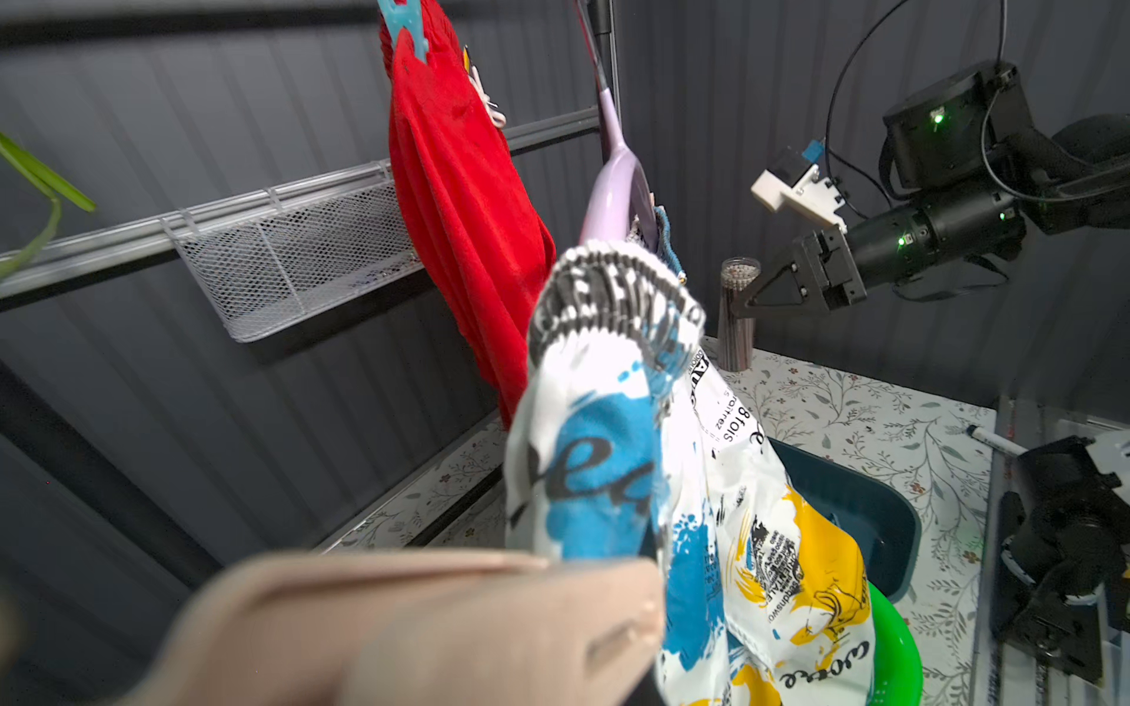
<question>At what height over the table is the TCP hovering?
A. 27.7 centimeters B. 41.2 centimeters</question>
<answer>B</answer>
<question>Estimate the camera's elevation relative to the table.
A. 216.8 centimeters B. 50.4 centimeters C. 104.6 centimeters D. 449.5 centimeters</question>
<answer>B</answer>
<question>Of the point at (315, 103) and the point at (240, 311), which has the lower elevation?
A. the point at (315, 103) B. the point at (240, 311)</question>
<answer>B</answer>
